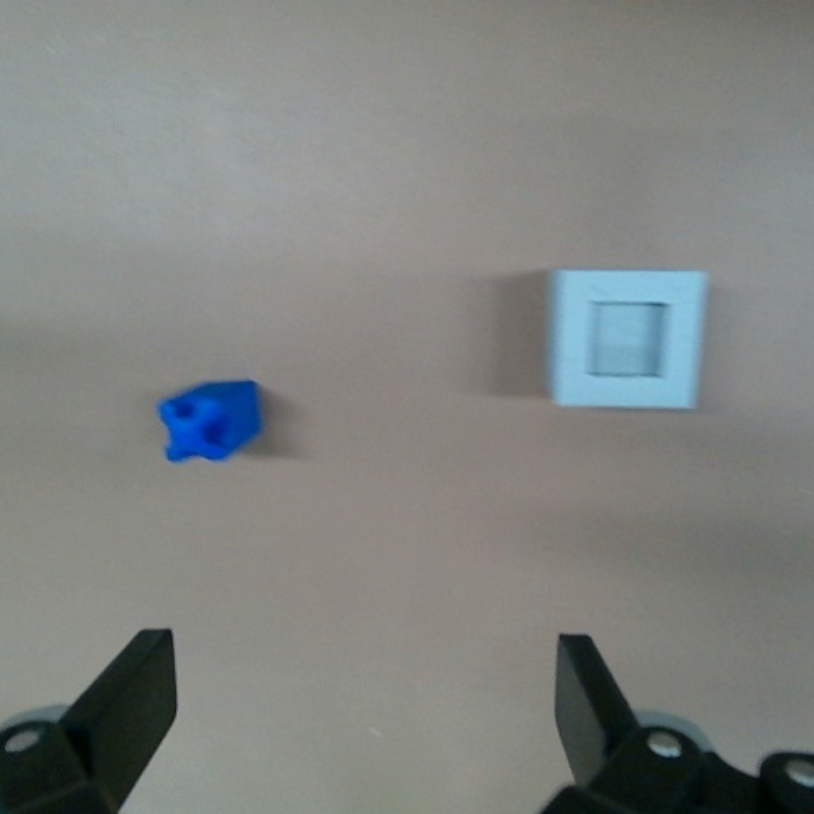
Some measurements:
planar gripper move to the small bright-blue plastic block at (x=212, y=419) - Left 5.5 in, up 0.2 in
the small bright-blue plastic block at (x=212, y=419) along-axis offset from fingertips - 12.4 in
